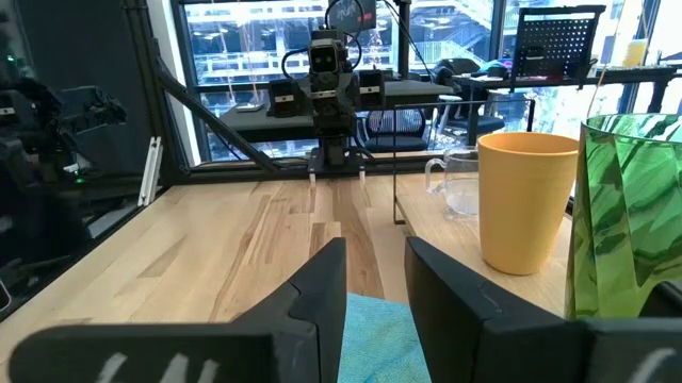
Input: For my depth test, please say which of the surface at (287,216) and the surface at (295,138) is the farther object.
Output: surface at (295,138)
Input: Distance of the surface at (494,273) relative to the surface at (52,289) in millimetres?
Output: 512
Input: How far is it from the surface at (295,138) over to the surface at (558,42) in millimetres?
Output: 2046
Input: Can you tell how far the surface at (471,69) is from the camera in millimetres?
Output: 3430
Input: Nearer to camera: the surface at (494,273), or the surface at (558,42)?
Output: surface at (494,273)
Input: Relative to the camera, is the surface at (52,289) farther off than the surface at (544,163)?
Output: yes
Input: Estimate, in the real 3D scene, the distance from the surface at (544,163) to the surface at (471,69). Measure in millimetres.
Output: 3546
